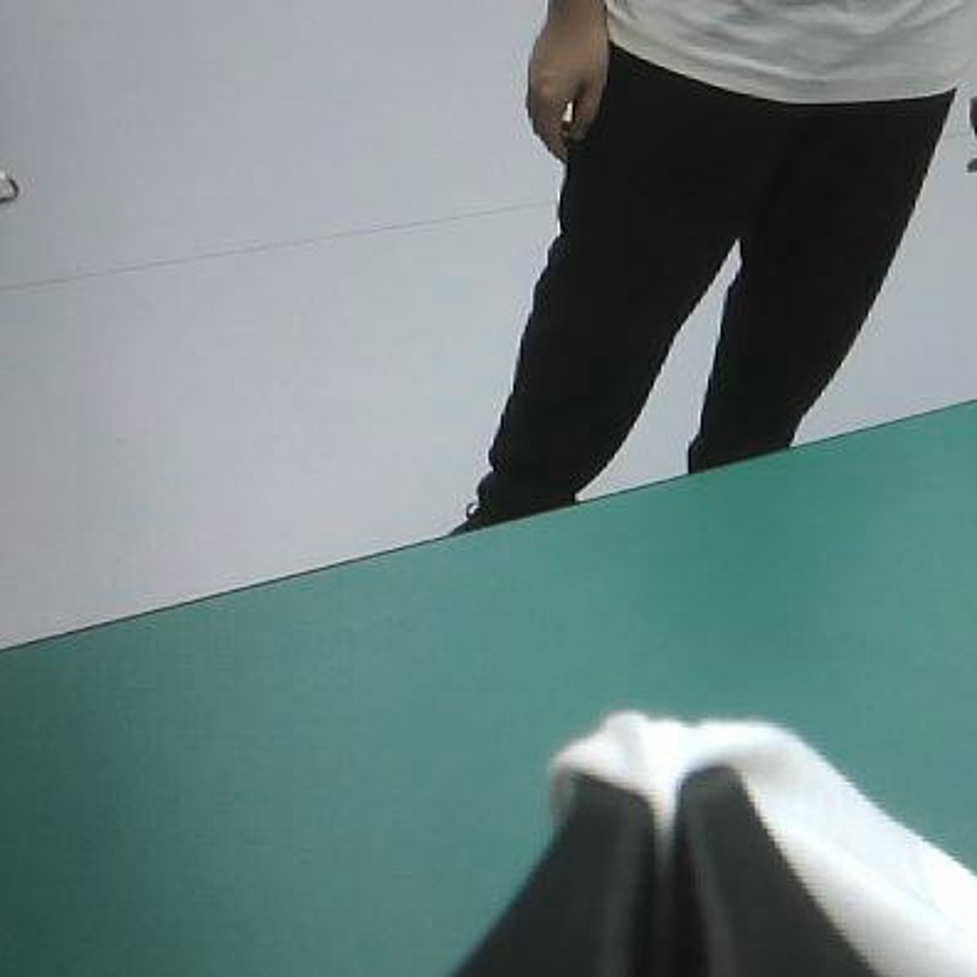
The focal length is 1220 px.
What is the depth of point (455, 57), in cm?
300.2
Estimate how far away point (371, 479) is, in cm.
190.9
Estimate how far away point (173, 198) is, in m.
2.442
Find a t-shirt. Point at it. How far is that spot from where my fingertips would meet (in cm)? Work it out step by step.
Where the fingertips would meet: at (674, 852), depth ≈ 12.0 cm
T-shirt: at (793, 50), depth ≈ 111.9 cm
Ahead = object depth - fingertip depth = 111.9 - 12.0 = 99.9 cm
Right of the fingertips ≈ 12.1 cm
Down from the fingertips ≈ -47.1 cm
Straight-line distance = √(ahead² + right² + down²) = √(99.9² + 12.1² + (-47.1)²) = 111.1 cm
